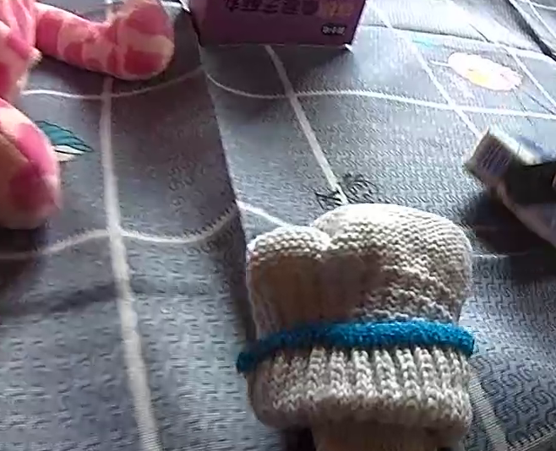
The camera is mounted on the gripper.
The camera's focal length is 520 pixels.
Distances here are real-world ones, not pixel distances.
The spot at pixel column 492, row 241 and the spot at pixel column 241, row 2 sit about 196 mm from each other.
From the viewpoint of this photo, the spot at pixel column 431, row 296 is 100 mm away.
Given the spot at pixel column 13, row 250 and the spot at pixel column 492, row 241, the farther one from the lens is the spot at pixel column 492, row 241.
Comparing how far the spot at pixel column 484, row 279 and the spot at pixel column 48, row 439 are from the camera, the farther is the spot at pixel column 484, row 279.
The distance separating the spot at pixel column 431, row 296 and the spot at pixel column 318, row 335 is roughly 24 mm.
